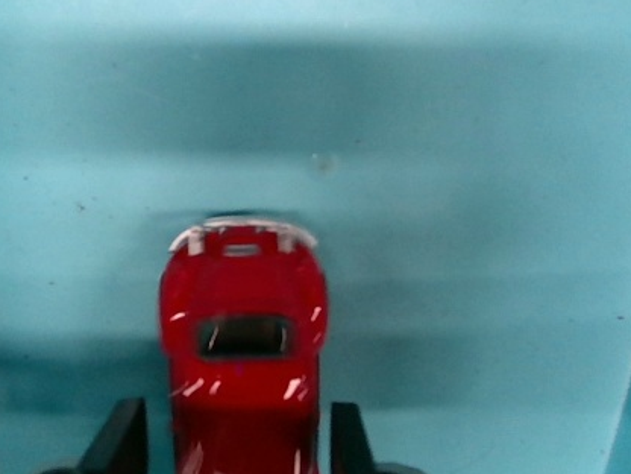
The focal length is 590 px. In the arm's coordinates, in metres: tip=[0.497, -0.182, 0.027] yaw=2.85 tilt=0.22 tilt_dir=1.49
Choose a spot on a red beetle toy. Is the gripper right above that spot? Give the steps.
Red beetle toy: pixel (241, 371)
Spot straight below the gripper: (241, 435)
Error right in the picture ≈ 0.001 m
Error up in the picture ≈ 0.028 m
Picture right, in the arm's axes = (cos(yaw), sin(yaw)) = (cos(2.85), sin(2.85)) = (-0.958, 0.287)
Picture up, in the arm's axes = (-sin(yaw), cos(yaw)) = (-0.287, -0.958)
Move = error right × picture right + error up × picture up = 0.001 × (-0.958, 0.287) + 0.028 × (-0.287, -0.958) = (-0.009, -0.027) m
Target = tip + move = (0.497, -0.182) + (-0.009, -0.027) = (0.488, -0.209) m
Distance to move = √((-0.009)² + (-0.027)²) = 0.028 m
Lined up (within 0.02 m)? 0.028 ≥ 0.02, so no
